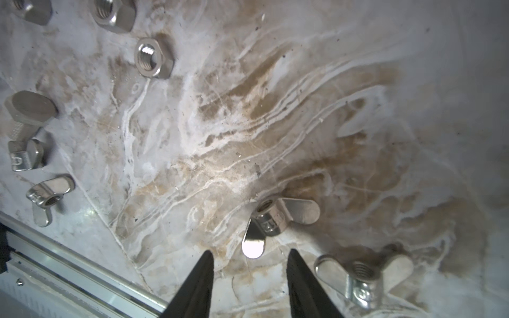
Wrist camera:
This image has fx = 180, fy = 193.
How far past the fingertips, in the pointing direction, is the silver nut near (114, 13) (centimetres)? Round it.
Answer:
7 cm.
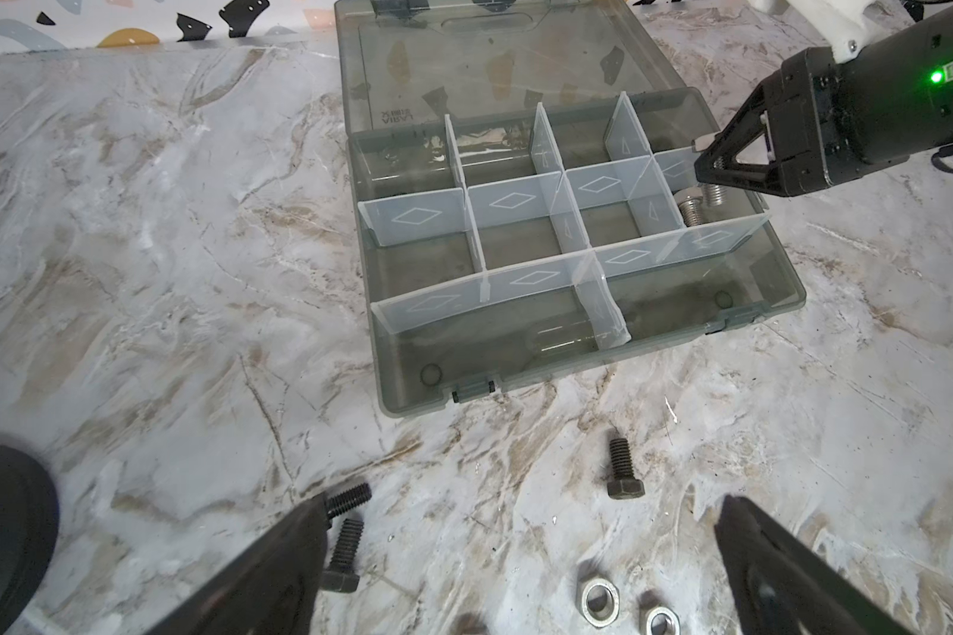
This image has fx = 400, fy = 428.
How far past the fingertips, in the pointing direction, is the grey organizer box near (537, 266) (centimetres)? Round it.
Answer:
18 cm.
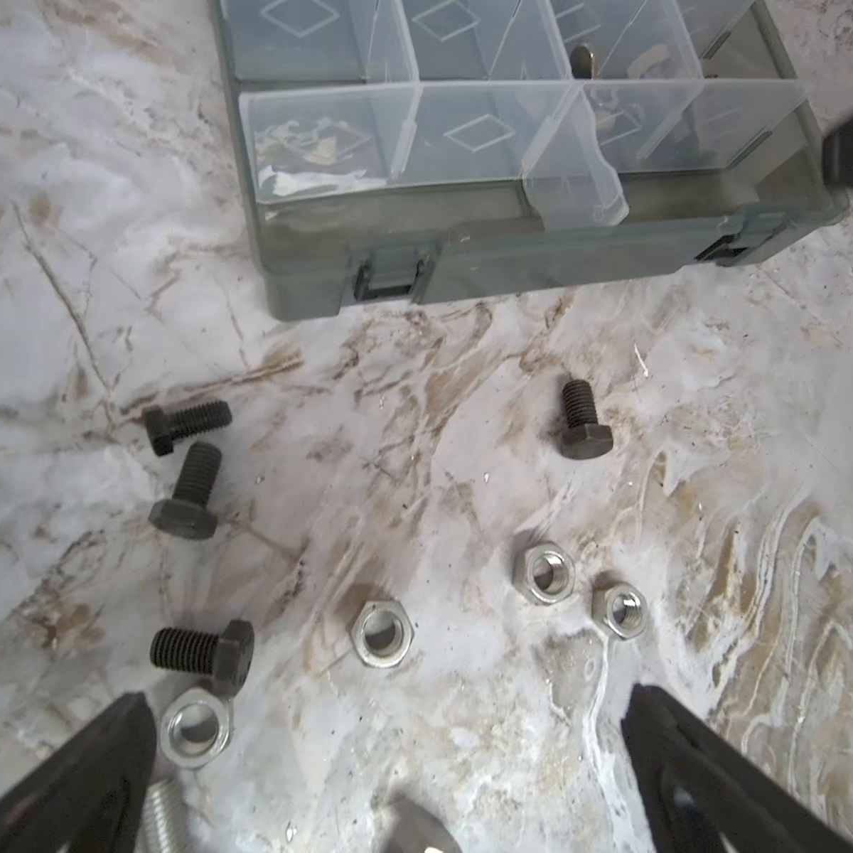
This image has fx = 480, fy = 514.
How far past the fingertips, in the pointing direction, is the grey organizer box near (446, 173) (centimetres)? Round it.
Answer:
21 cm.
